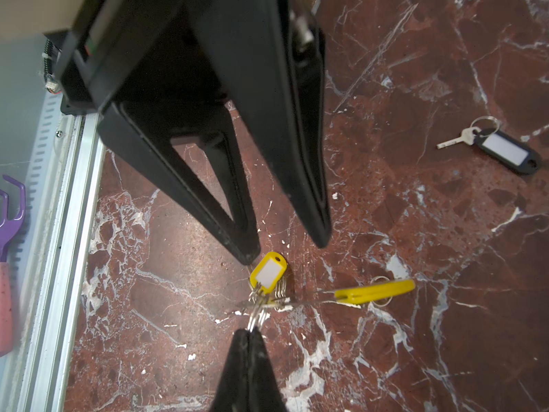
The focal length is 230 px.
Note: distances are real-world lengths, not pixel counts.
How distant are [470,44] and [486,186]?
0.14 metres

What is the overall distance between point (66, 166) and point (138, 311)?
22.1 centimetres

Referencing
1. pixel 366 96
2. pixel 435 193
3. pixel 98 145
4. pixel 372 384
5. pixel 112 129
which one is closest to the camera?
pixel 112 129

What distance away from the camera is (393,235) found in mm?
223

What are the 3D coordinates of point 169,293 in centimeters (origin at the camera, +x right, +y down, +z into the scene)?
(-11.3, 8.7, 23.4)

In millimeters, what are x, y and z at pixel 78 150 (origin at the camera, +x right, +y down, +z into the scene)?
(-279, -74, 295)

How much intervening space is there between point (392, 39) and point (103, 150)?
36.9cm

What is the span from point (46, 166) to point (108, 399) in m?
0.30

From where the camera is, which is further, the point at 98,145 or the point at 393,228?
the point at 98,145

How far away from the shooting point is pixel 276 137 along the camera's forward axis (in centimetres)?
6.7

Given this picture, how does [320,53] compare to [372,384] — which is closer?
[320,53]

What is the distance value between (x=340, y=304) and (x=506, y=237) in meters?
0.14

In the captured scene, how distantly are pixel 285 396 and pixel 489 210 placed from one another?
0.23m

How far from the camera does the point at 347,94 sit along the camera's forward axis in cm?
25.9

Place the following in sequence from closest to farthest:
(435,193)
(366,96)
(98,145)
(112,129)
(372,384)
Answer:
(112,129), (372,384), (435,193), (366,96), (98,145)

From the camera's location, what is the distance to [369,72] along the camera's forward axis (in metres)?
0.26

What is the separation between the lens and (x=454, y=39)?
0.844 feet

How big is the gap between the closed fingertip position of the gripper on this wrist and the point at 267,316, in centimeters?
13.5

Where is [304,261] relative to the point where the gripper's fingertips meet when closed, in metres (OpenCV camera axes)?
(0.041, -0.001, 0.133)

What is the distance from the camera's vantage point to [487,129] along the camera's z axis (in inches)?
9.06

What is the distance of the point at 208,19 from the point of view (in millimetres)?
54

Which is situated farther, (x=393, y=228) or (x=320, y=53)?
(x=393, y=228)

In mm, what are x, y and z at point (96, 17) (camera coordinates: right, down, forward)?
(-54, -54, 64)

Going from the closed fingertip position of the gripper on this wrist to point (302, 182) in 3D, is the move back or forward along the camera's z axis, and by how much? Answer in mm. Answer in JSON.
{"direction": "back", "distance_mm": 18}

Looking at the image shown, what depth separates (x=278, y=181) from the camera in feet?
0.25

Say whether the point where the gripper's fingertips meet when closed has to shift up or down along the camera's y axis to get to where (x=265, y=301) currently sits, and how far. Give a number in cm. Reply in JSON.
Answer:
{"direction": "down", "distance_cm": 3.5}

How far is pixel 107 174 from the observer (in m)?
0.28
